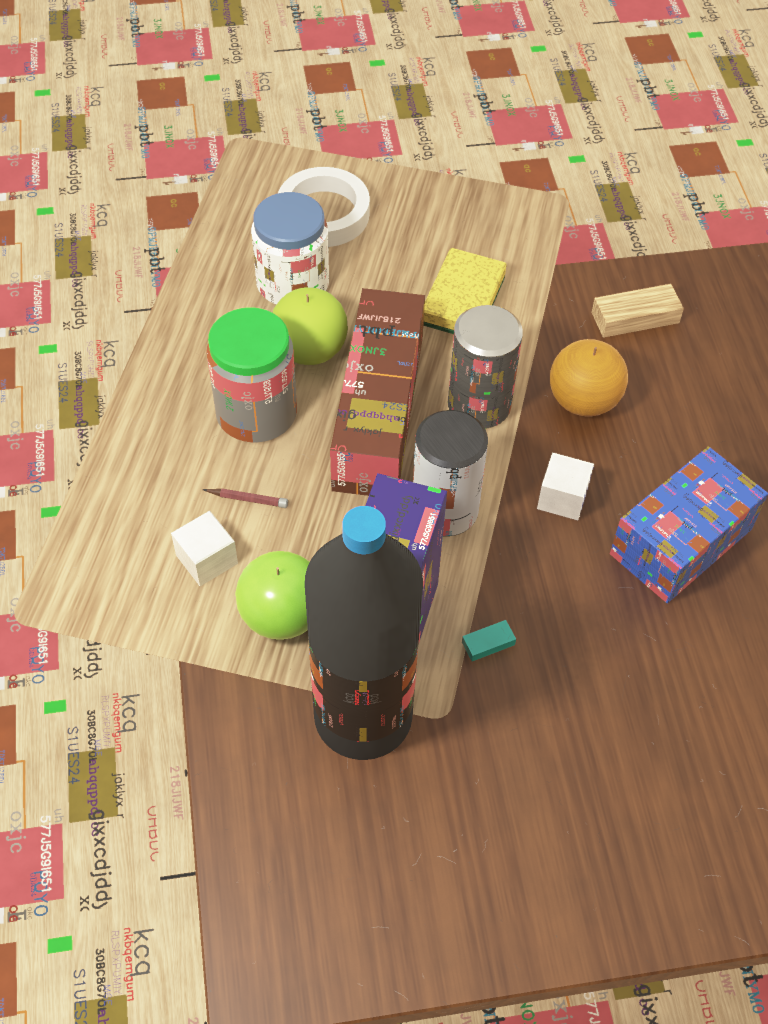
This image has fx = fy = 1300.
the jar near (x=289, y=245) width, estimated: 0.08 m
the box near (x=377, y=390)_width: 0.07 m
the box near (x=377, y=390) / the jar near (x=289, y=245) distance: 0.19 m
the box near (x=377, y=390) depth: 1.27 m
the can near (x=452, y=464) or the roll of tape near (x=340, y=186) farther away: the roll of tape
